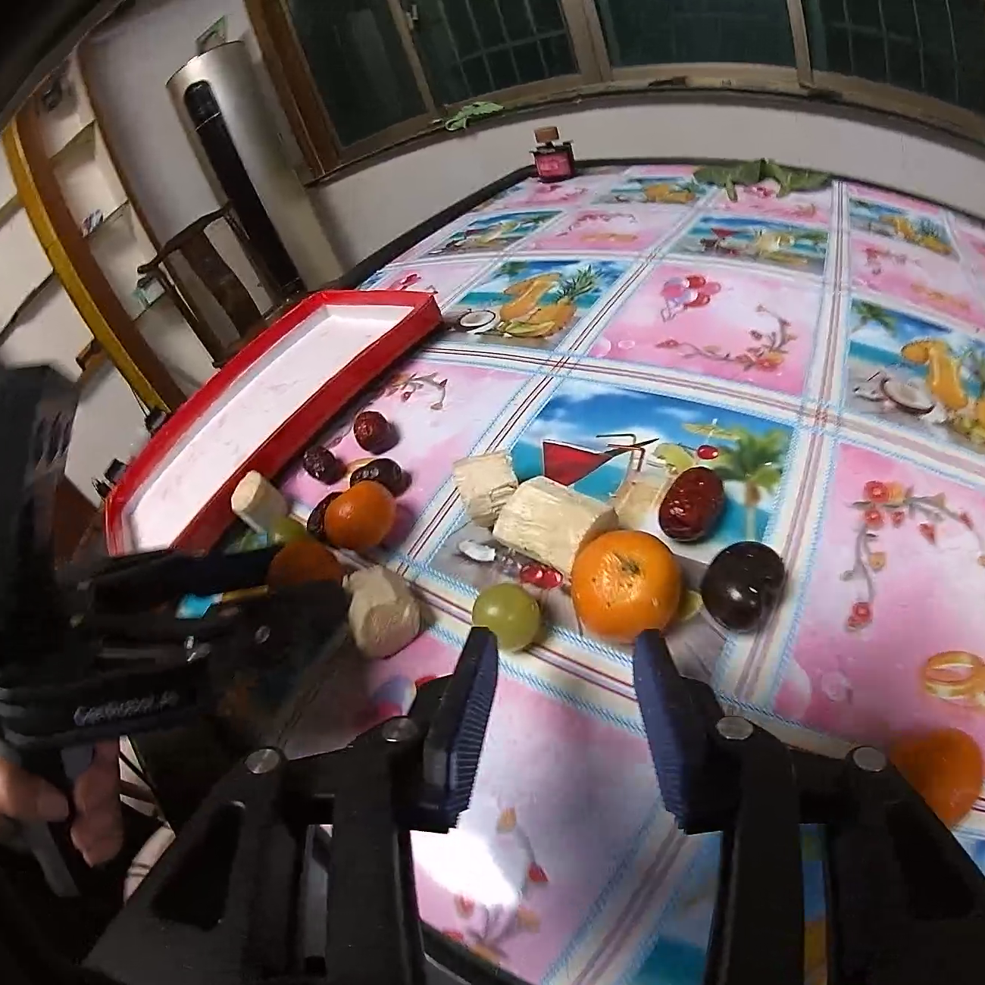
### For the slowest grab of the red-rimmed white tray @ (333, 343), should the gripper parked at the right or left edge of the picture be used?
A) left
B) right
B)

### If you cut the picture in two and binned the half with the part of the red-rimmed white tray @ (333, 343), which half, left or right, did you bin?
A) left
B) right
A)

